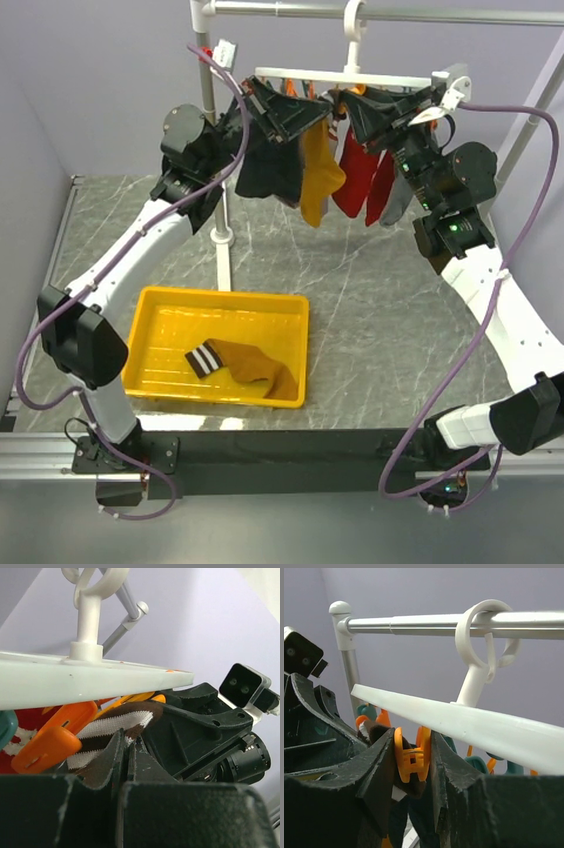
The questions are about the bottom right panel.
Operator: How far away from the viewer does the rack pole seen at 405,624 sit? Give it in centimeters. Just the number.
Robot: 26.3
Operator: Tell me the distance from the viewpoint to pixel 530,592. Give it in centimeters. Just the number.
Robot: 42.9
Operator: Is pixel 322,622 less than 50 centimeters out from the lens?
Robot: No
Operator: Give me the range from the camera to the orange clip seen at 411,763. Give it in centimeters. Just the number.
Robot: 13.3
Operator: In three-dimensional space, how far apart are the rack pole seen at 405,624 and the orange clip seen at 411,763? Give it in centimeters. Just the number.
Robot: 18.3
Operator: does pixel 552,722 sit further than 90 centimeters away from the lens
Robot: No
